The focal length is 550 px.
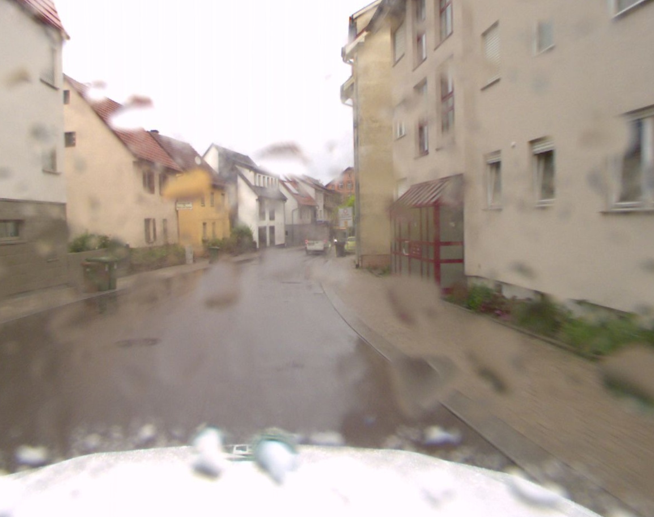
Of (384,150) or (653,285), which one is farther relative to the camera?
(384,150)

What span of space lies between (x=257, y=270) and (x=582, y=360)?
65.2ft

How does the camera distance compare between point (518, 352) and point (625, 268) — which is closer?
point (518, 352)

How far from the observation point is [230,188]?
4693cm

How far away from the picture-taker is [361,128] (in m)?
26.4

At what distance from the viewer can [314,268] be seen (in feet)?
159

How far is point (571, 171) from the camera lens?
9.79 m

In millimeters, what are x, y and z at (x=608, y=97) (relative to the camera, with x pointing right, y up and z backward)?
(3994, 2352, -8749)

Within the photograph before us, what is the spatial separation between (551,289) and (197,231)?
108 feet

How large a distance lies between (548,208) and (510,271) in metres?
1.91

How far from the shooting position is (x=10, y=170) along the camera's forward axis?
14.1 meters

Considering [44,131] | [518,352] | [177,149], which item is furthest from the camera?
[177,149]

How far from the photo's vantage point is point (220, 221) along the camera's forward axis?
148 ft

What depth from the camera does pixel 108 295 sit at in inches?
629

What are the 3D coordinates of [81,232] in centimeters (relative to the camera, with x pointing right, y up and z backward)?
(-1296, 130, -2699)

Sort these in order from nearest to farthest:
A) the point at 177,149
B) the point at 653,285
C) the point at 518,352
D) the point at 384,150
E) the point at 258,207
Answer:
1. the point at 518,352
2. the point at 653,285
3. the point at 384,150
4. the point at 177,149
5. the point at 258,207

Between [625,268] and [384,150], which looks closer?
[625,268]

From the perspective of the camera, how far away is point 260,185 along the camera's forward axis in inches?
2335

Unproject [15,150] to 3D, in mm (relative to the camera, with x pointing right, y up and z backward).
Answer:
(-8935, 3016, -14312)

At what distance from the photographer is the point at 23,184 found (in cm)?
1486

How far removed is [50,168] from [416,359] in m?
15.2

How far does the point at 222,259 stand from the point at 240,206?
1863 cm

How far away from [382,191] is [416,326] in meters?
17.7
